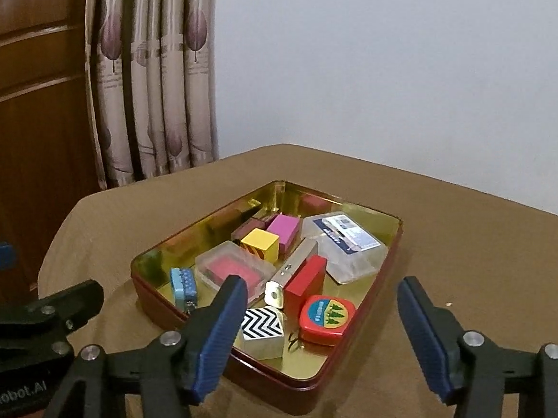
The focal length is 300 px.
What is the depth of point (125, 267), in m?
0.30
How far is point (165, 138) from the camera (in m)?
0.84
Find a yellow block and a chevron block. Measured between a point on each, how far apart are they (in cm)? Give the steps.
Yellow block: pixel (261, 242), depth ≈ 31.6 cm
Chevron block: pixel (261, 326), depth ≈ 21.0 cm
Offset in the image plane ≈ 5.3 cm
Depth offset = 31.6 − 21.0 = 10.6 cm
Total distance = √(offset in the image plane² + depth offset²) = √(5.3² + 10.6²) = 11.9 cm
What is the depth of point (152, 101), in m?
0.77
